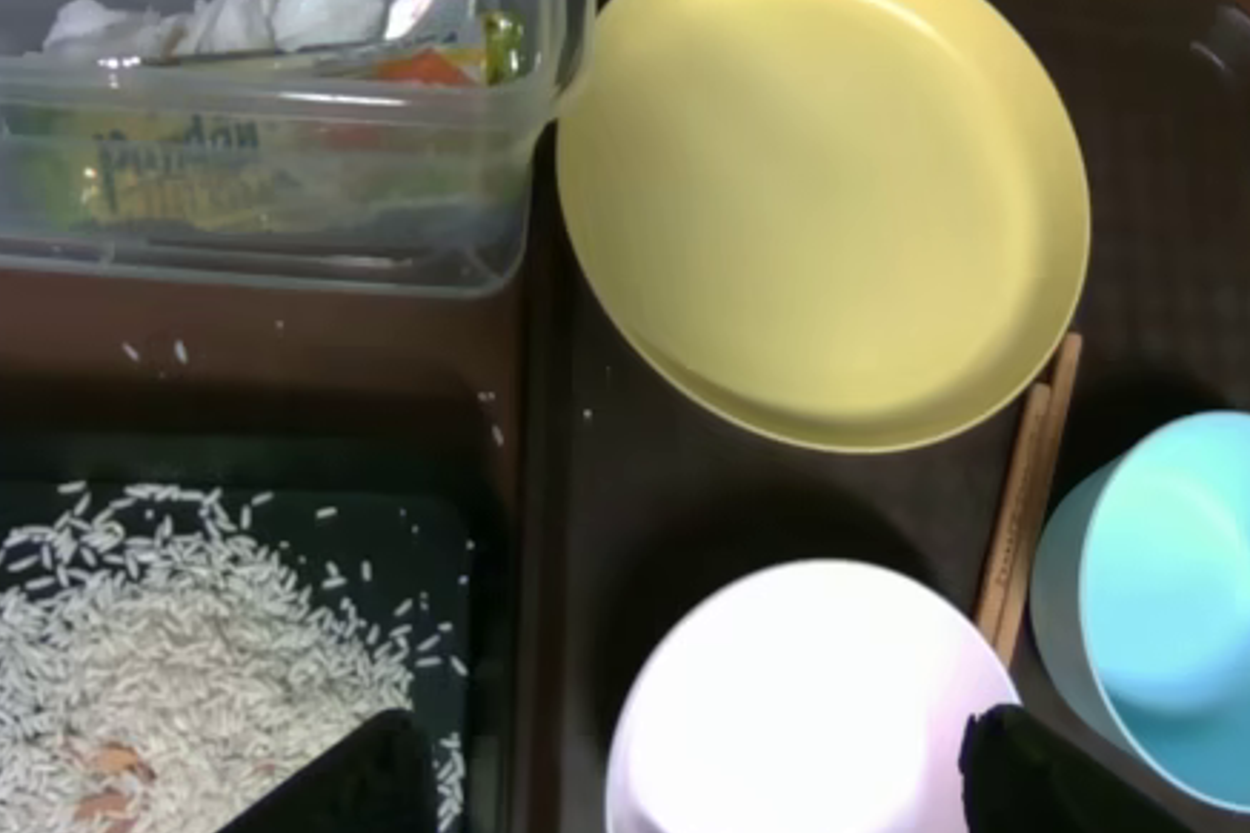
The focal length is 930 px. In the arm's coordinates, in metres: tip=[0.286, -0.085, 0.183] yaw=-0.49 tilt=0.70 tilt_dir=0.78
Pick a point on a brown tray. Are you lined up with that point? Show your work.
Brown tray: at (682, 502)
Where the gripper would land if it went straight down: (536, 669)
Error right in the image ≈ 0.044 m
Error up in the image ≈ 0.051 m
Image right, in the arm's axes = (cos(yaw), sin(yaw)) = (cos(-0.49), sin(-0.49)) = (0.882, -0.471)
Image up, in the arm's axes = (-sin(yaw), cos(yaw)) = (0.471, 0.882)
Move = error right × image right + error up × image up = 0.044 × (0.882, -0.471) + 0.051 × (0.471, 0.882) = (0.063, 0.024) m
Target = tip + move = (0.286, -0.085) + (0.063, 0.024) = (0.349, -0.061) m
Distance to move = √(0.063² + 0.024²) = 0.067 m
Lined up (within 0.02 m)? 0.067 ≥ 0.02, so no
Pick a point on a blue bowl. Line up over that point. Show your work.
Blue bowl: at (1217, 585)
Where the gripper would land if it went straight down: (536, 669)
Error right in the image ≈ 0.236 m
Error up in the image ≈ 0.029 m
Image right, in the arm's axes = (cos(yaw), sin(yaw)) = (cos(-0.49), sin(-0.49)) = (0.882, -0.471)
Image up, in the arm's axes = (-sin(yaw), cos(yaw)) = (0.471, 0.882)
Move = error right × image right + error up × image up = 0.236 × (0.882, -0.471) + 0.029 × (0.471, 0.882) = (0.222, -0.086) m
Target = tip + move = (0.286, -0.085) + (0.222, -0.086) = (0.508, -0.171) m
Distance to move = √(0.222² + (-0.086)²) = 0.238 m
Lined up already (within 0.02 m)? 0.238 ≥ 0.02, so no
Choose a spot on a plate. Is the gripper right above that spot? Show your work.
Plate: at (822, 178)
Where the gripper would land if it went straight down: (536, 669)
Error right in the image ≈ 0.091 m
Error up in the image ≈ 0.165 m
Image right, in the arm's axes = (cos(yaw), sin(yaw)) = (cos(-0.49), sin(-0.49)) = (0.882, -0.471)
Image up, in the arm's axes = (-sin(yaw), cos(yaw)) = (0.471, 0.882)
Move = error right × image right + error up × image up = 0.091 × (0.882, -0.471) + 0.165 × (0.471, 0.882) = (0.158, 0.103) m
Target = tip + move = (0.286, -0.085) + (0.158, 0.103) = (0.444, 0.018) m
Distance to move = √(0.158² + 0.103²) = 0.189 m
Lined up (within 0.02 m)? 0.189 ≥ 0.02, so no
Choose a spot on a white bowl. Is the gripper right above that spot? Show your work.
White bowl: at (785, 811)
Where the gripper would land if it went straight down: (536, 669)
Error right in the image ≈ 0.078 m
Error up in the image ≈ -0.042 m
Image right, in the arm's axes = (cos(yaw), sin(yaw)) = (cos(-0.49), sin(-0.49)) = (0.882, -0.471)
Image up, in the arm's axes = (-sin(yaw), cos(yaw)) = (0.471, 0.882)
Move = error right × image right + error up × image up = 0.078 × (0.882, -0.471) + (-0.042) × (0.471, 0.882) = (0.049, -0.074) m
Target = tip + move = (0.286, -0.085) + (0.049, -0.074) = (0.335, -0.159) m
Distance to move = √(0.049² + (-0.074)²) = 0.089 m
Lined up (within 0.02 m)? 0.089 ≥ 0.02, so no
